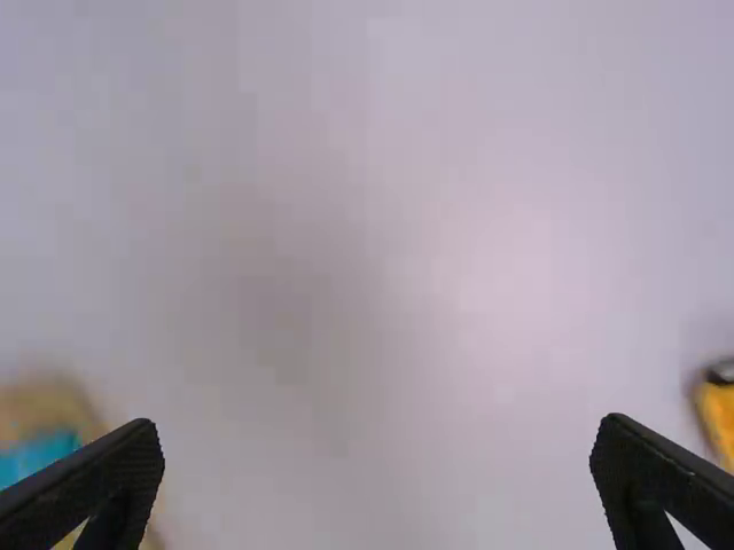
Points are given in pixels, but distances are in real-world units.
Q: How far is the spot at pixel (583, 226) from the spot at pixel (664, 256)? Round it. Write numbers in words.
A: Five centimetres
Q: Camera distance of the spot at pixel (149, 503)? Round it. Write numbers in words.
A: Nine centimetres
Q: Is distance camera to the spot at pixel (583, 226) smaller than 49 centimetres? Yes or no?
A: Yes
